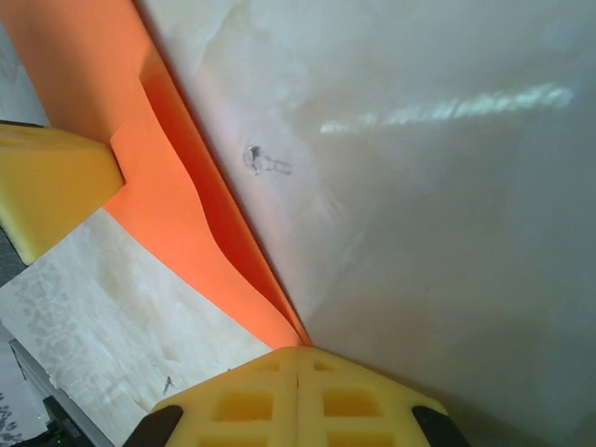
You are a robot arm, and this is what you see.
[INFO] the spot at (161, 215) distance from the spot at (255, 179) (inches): 1.6
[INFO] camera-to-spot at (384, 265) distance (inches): 2.7
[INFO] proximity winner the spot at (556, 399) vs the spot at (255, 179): spot at (556, 399)
